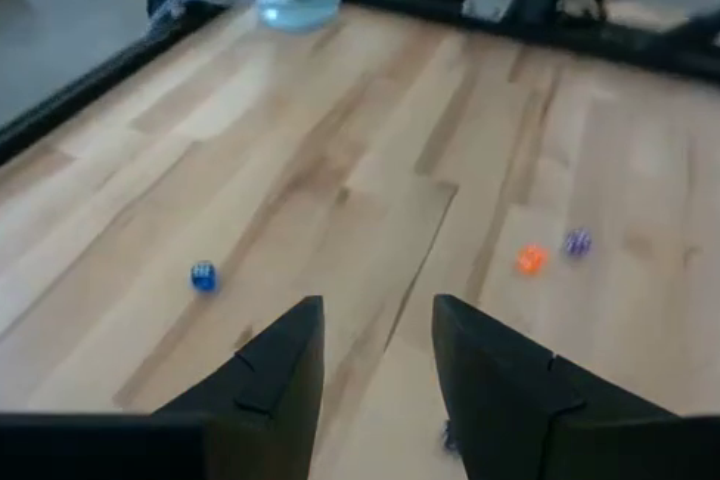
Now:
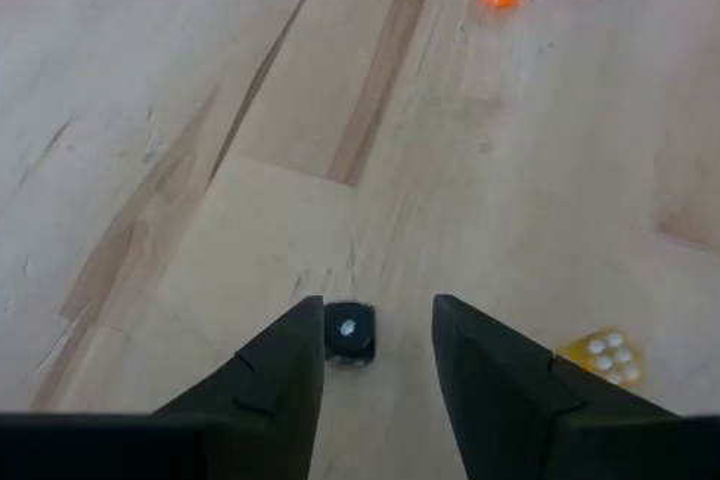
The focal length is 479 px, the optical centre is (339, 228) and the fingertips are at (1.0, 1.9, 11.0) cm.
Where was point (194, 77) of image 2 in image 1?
[372, 294]
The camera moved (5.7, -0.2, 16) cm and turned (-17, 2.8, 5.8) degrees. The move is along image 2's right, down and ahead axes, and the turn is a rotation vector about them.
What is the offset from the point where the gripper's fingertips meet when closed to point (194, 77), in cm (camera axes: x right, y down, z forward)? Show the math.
Match in image 1: (372, 294)
Lens distortion: small
With the camera's turn undone = (372, 294) rotated by (17, -2.8, -5.8) degrees = (348, 149)
Shift in x = 348 − 194 = 154 px
Pixels from centre = 348 − 339 = 9 px
Depth = (focal length × move right − pixels from centre × move ahead) / shift = (479 × 5.7 − 9 × 16) / 154 = (2730.3 − 144) / 154 = 2586.3 / 154 = 16.8 cm
Right of the camera = (x − centre x) × depth / focal length = (194 − 339) × 16.8 / 479 = -5.1 cm
Down from the camera = (y − centre y) × depth / focal length = (77 − 228) × 16.8 / 479 = -5.3 cm
From the fingertips = (right, down, depth) − fingertips = (-5.1, -5.3, 16.8) − (1.0, 1.9, 11.0) = (-6.1, -7.2, 5.8) cm
If I closed now, would that point be between the fingertips? no
